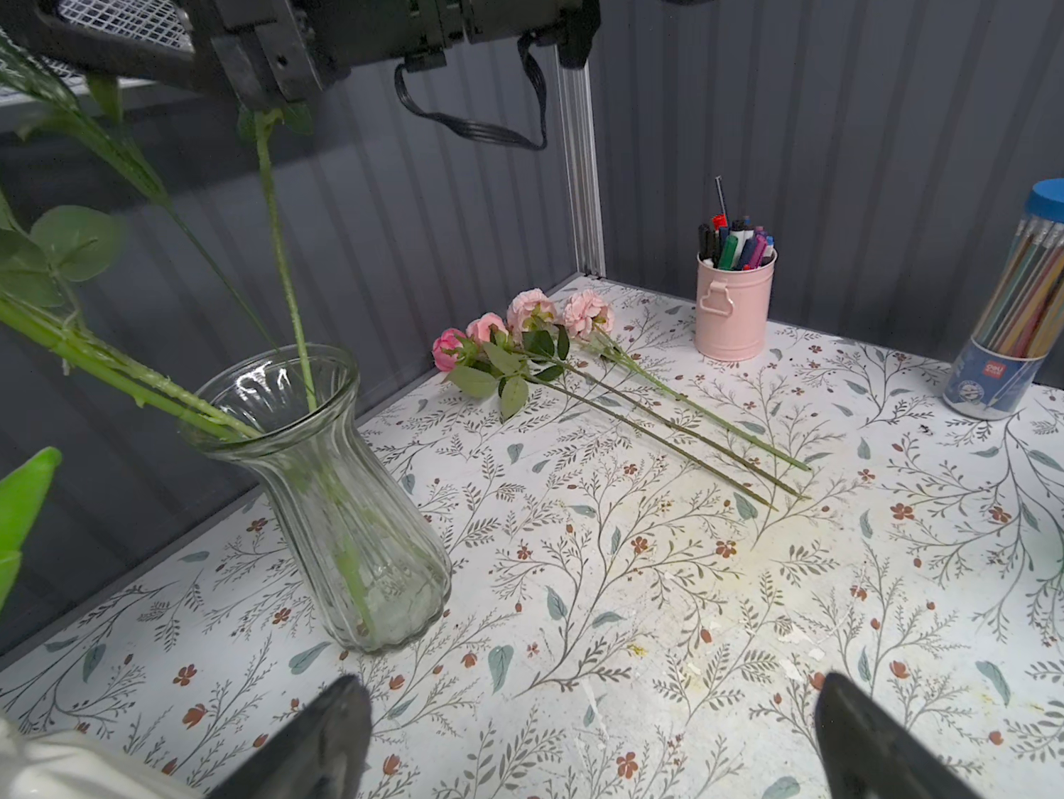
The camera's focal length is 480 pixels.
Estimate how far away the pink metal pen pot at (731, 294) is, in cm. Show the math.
Real span ≈ 10.8 cm
Opposite edges: (733, 361), (736, 270)
Span in pixels = √((736 - 733)² + (361 - 270)²) = 91 px
Depth = focal length · real span / span in pixels = 480 · 10.8 / 91 = 57.0 cm
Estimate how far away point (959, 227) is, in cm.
55.6
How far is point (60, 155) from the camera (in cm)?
37.2
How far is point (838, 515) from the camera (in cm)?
43.2
